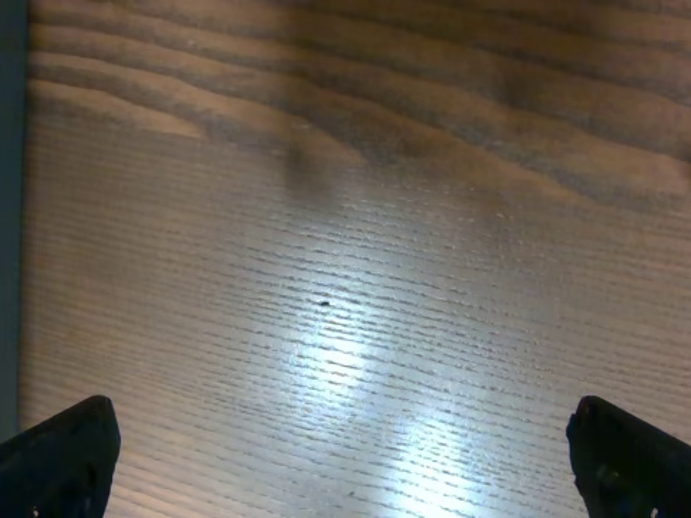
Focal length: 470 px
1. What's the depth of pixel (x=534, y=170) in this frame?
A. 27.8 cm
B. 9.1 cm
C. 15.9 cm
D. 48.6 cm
C. 15.9 cm
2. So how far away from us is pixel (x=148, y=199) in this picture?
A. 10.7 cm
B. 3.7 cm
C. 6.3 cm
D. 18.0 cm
D. 18.0 cm
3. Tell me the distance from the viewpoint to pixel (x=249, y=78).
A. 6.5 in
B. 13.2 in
A. 6.5 in
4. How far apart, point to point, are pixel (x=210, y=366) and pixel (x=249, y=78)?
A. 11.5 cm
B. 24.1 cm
A. 11.5 cm
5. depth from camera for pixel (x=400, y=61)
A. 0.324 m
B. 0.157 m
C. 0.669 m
B. 0.157 m
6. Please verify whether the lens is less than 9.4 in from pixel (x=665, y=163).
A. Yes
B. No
A. Yes
